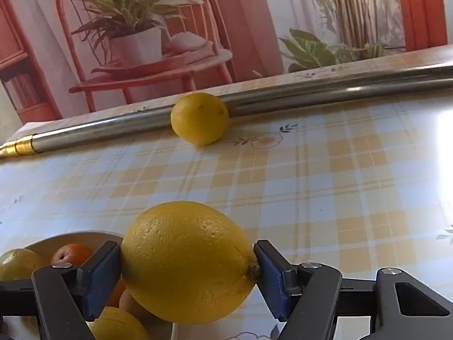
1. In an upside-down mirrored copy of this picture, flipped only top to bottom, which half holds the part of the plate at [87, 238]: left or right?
Left
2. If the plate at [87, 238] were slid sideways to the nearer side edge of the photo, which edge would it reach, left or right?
Left
